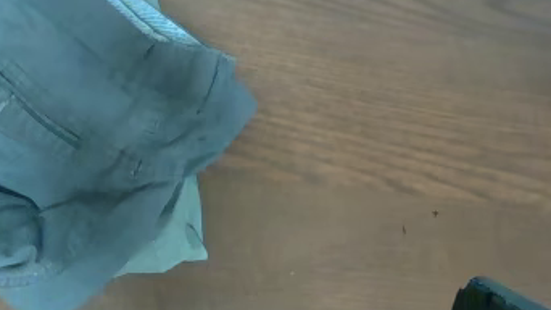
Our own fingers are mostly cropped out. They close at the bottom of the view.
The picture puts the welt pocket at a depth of 38.6 cm.
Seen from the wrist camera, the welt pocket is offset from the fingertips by 15.0 cm left.
